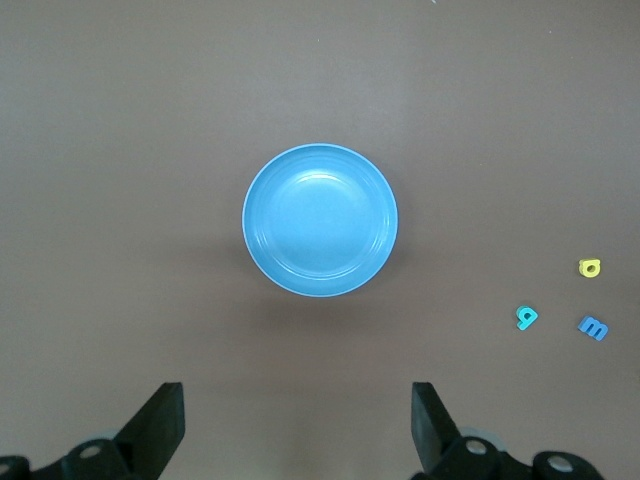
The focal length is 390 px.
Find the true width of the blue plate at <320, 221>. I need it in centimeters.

19.7 centimeters

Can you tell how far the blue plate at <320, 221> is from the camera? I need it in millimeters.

515 millimeters

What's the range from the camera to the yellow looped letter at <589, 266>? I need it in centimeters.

52.8 centimeters

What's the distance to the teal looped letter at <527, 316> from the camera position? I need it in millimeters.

542 millimeters

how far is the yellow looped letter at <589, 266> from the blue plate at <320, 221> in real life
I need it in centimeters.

37.5 centimeters

